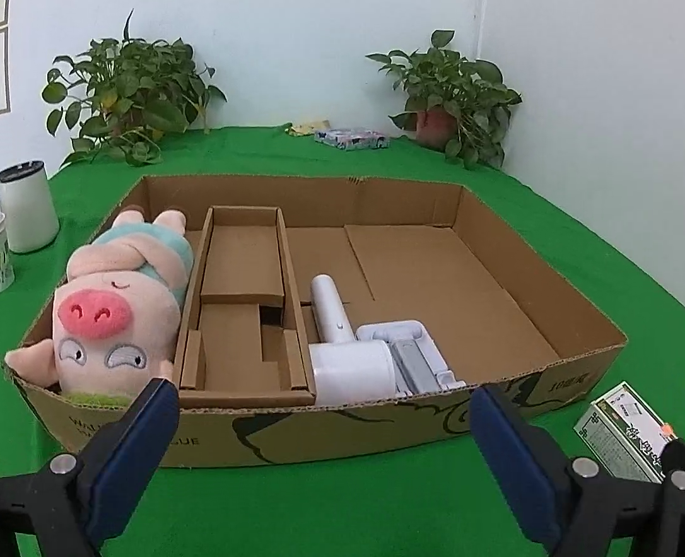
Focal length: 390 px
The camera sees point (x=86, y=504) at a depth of 2 inches.
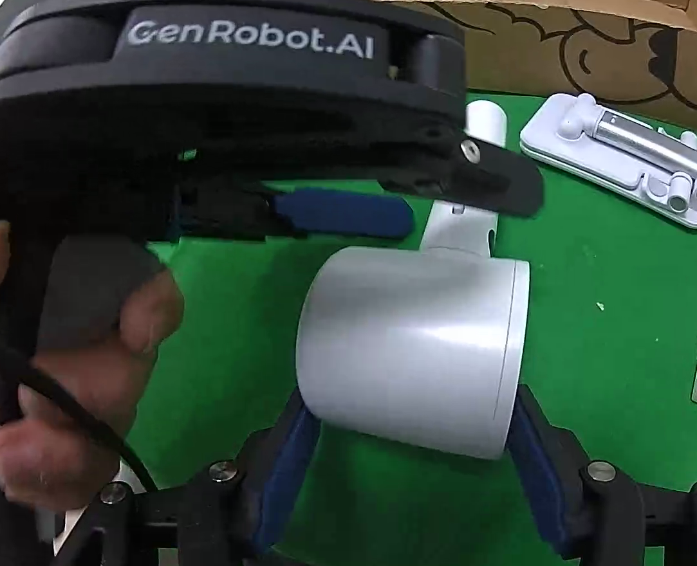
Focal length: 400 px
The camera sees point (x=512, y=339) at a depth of 3 inches.
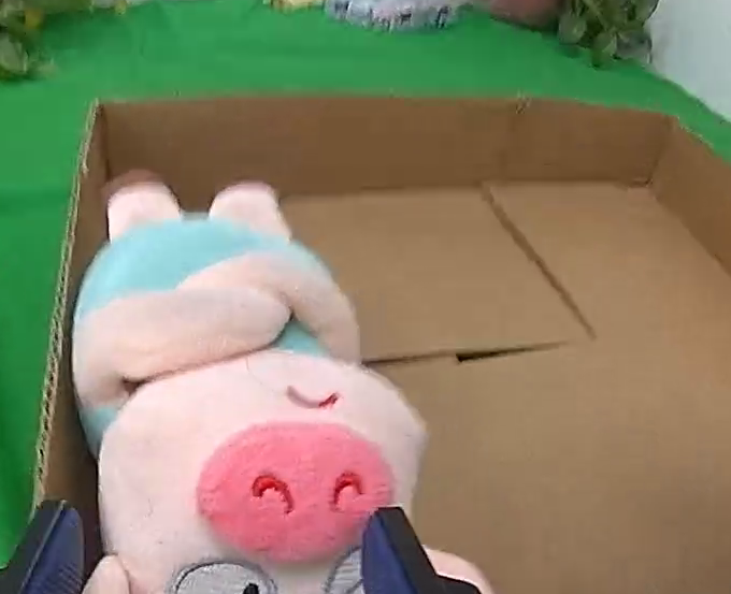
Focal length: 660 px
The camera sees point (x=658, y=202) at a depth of 21 inches.
